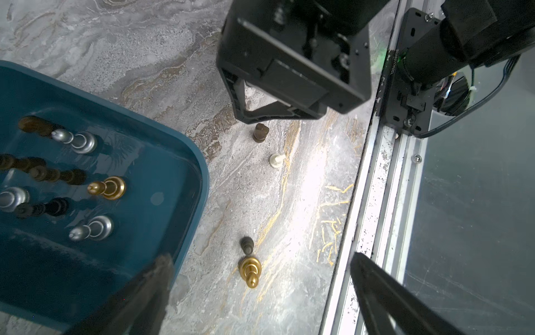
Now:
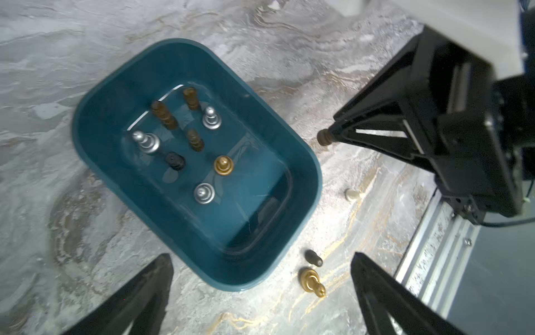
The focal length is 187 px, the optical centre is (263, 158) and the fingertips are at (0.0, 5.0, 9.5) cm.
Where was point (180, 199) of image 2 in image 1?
[74, 245]
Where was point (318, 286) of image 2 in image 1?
[249, 277]
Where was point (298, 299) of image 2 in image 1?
[245, 292]
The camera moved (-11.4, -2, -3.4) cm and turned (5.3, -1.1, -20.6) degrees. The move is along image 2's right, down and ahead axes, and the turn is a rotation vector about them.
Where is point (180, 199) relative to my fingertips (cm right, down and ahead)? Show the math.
Same point in image 1: (74, 245)
Lens distortion: small
With the camera's turn undone = (74, 245) rotated by (-5.3, 1.1, 20.6) degrees = (54, 191)
Disparity in x = 54 − 180 = -126 px
Pixels from centre = 54 − 263 = -209 px
Depth = (focal length × move right − pixels from centre × move ahead) / disparity = (187 × (-11.4) − (-209) × (-3.4)) / (-126) = (-2131.8 − 710.6) / (-126) = -2842.4 / (-126) = 22.6 cm
Right of the camera ≈ -10.1 cm
Down from the camera ≈ 4.5 cm
Offset = (right, down, depth) − fingertips = (-10.1, 4.5, 22.6) − (0.0, 5.0, 9.5) = (-10.1, -0.5, 13.1) cm
Would closing now pinch that exact spot? no
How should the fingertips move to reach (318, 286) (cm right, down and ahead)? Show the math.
Same point in image 1: (249, 277)
Lens distortion: small
With the camera's turn undone = (249, 277) rotated by (-5.3, 1.1, 20.6) degrees = (205, 289)
Disparity in x = 205 − 318 = -113 px
Pixels from centre = 205 − 263 = -58 px
Depth = (focal length × move right − pixels from centre × move ahead) / disparity = (187 × (-11.4) − (-58) × (-3.4)) / (-113) = (-2131.8 − 197.2) / (-113) = -2329 / (-113) = 20.6 cm
Right of the camera ≈ 6.0 cm
Down from the camera ≈ 13.2 cm
Offset = (right, down, depth) − fingertips = (6.0, 13.2, 20.6) − (0.0, 5.0, 9.5) = (6.0, 8.2, 11.1) cm
Would closing now pinch that exact spot? no
